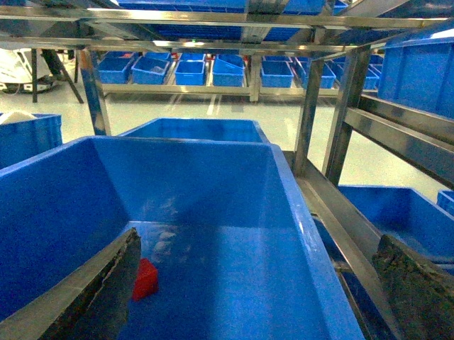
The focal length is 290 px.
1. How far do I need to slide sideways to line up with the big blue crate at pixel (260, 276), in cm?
right by 3.0
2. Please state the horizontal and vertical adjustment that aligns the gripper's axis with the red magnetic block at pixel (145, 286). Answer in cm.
left by 12.7; down by 24.8
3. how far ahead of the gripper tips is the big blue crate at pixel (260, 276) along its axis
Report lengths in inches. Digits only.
8.8
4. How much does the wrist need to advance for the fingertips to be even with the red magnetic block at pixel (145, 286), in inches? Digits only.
6.9
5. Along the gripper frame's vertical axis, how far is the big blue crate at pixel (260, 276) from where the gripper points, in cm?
down by 28.2
